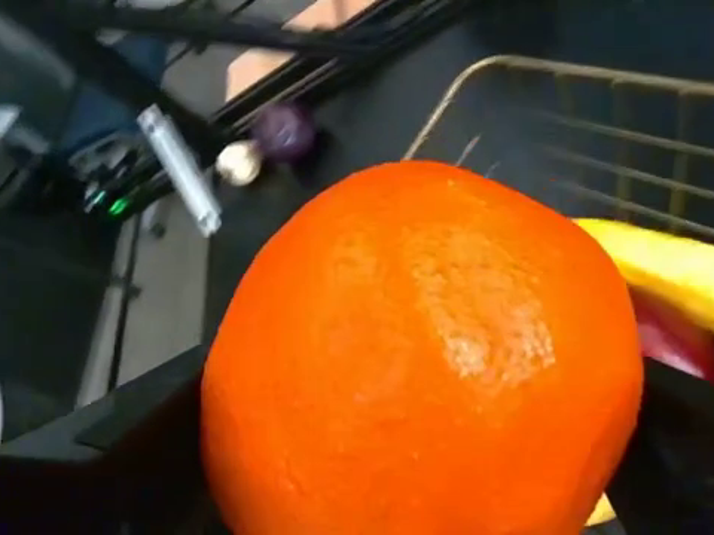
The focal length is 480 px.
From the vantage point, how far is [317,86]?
0.55 metres

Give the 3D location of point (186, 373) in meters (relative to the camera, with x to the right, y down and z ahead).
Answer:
(-0.028, 0.018, 0.081)

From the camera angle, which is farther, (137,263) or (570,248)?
(137,263)

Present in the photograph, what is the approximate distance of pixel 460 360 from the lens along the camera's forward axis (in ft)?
0.20

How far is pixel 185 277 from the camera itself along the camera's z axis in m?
0.57

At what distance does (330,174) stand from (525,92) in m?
0.20

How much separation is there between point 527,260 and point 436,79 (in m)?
0.44

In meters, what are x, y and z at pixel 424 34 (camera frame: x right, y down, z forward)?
(0.070, -0.241, 0.499)

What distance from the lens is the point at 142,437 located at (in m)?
0.06

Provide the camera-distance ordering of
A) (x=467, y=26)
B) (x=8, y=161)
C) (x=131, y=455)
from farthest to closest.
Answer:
(x=8, y=161), (x=467, y=26), (x=131, y=455)

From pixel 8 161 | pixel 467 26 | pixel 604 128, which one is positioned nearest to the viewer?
pixel 604 128

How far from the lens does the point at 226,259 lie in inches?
21.13

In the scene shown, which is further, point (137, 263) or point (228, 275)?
point (137, 263)

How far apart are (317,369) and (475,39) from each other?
470 millimetres

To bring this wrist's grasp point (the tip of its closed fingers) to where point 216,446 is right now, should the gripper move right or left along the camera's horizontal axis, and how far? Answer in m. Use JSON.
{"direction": "left", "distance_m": 0.033}

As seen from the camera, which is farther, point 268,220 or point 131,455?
point 268,220

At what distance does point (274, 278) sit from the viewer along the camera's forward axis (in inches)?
2.87

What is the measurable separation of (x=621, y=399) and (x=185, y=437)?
0.07m

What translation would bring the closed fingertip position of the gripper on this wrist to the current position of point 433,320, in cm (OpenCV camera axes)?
(-0.2, -1.2, -4.6)

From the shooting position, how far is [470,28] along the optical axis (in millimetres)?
466

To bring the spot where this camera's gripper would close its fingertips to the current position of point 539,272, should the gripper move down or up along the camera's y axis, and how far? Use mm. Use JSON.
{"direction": "up", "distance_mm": 18}

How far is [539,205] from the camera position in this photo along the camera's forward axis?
7.9 centimetres

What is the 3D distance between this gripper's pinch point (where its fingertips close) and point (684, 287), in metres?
0.20

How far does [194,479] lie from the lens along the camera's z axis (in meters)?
0.08

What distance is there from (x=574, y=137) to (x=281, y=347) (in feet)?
1.17

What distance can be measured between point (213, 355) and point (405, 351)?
0.03 m

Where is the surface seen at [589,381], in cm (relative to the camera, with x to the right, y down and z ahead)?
(3.2, 1.5, 6.5)
